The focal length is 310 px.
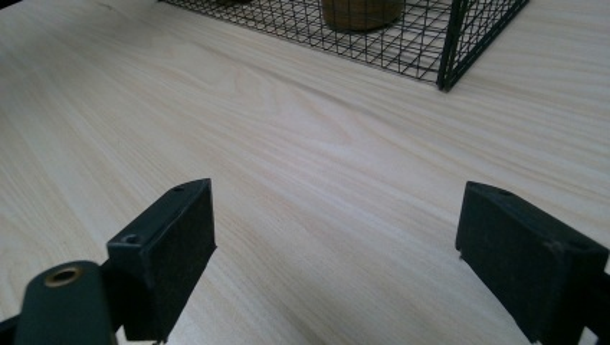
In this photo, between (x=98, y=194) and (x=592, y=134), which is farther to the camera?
(x=98, y=194)

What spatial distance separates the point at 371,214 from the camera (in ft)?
0.491

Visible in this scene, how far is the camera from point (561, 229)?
6.7cm

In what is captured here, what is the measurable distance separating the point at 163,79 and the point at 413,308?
24.9 centimetres

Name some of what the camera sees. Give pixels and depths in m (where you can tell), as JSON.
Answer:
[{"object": "tabletop", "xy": [288, 144], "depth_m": 0.189}, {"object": "black wire basket", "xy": [445, 49]}, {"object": "yellowish-brown cup", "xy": [360, 13]}]

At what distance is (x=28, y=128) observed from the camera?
24.6 centimetres

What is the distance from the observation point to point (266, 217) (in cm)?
15.8

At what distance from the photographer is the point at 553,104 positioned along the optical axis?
17.6 cm

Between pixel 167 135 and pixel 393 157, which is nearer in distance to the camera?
pixel 393 157

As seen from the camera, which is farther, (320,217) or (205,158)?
(205,158)

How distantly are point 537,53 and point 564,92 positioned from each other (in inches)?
1.65

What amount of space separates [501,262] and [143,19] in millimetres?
408

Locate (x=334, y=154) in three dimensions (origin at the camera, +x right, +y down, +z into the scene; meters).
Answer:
(0.017, -0.010, 0.178)

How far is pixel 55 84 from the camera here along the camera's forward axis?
28.6cm

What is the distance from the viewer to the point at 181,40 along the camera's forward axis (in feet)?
0.987

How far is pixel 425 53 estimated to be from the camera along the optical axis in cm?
22.4

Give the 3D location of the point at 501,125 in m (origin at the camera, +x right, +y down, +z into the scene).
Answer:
(0.109, -0.026, 0.171)

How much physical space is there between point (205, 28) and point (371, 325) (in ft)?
1.005
